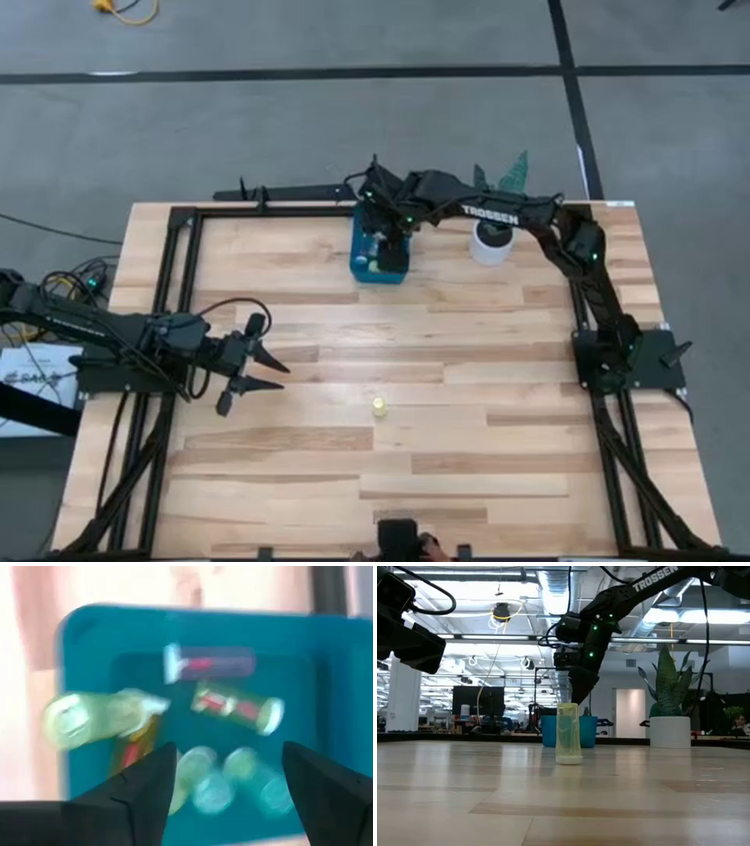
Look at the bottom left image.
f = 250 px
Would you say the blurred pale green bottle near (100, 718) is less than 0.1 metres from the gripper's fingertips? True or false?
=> True.
